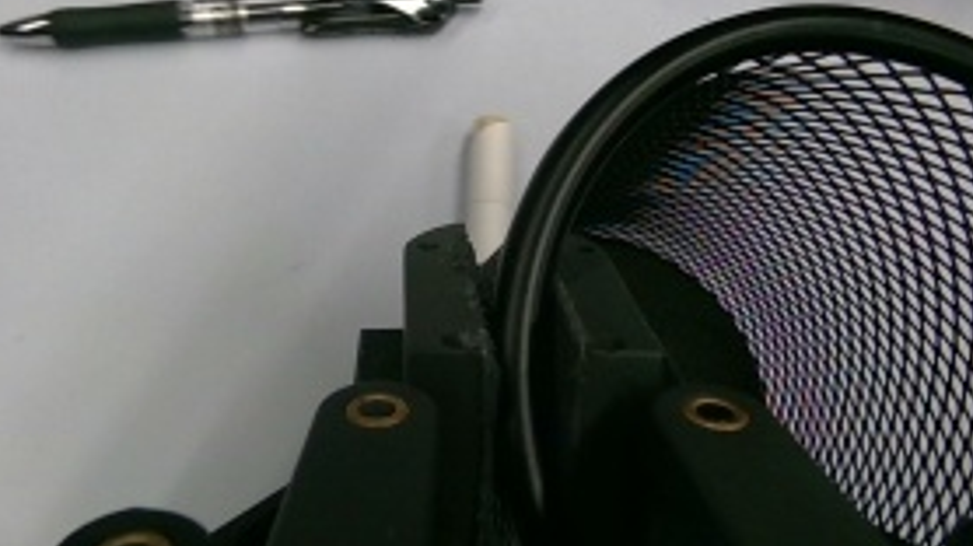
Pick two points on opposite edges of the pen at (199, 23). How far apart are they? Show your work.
Actual size ~ 14.7 cm
Edge pixels: (2, 38), (473, 4)
Size in pixels = sqrt((473 - 2)**2 + (38 - 4)**2) = 472 px
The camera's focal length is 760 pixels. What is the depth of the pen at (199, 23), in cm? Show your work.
Distance = focal length * actual size / size in pixels = 760 * 14.7 / 472 = 23.7 cm
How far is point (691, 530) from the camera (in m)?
0.062
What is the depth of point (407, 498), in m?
0.061
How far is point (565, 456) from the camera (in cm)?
8.1
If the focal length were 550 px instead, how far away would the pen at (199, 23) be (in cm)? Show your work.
Distance = focal length * actual size / size in pixels = 550 * 14.7 / 472 = 17.1 cm
